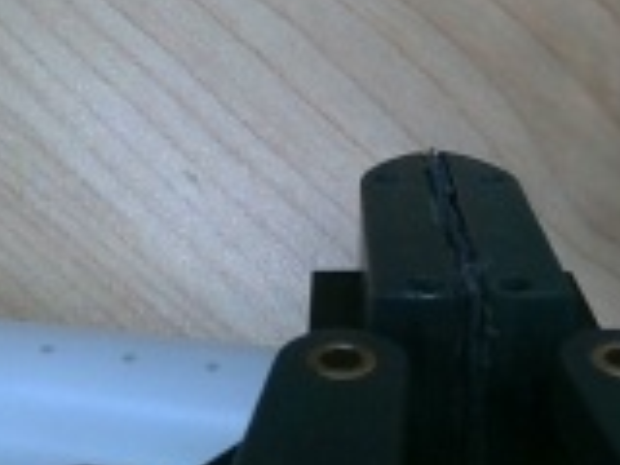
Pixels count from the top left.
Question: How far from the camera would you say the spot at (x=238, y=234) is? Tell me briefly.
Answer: In camera coordinates, the spot at (x=238, y=234) has a depth of 13.1 cm.

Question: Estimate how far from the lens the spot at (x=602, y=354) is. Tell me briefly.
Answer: From the lens, the spot at (x=602, y=354) is about 7.1 cm away.

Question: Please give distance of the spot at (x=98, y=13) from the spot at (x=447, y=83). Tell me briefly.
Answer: The Euclidean distance from the spot at (x=98, y=13) to the spot at (x=447, y=83) measures 6.2 cm.

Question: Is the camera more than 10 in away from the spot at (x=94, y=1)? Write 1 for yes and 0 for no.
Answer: 0

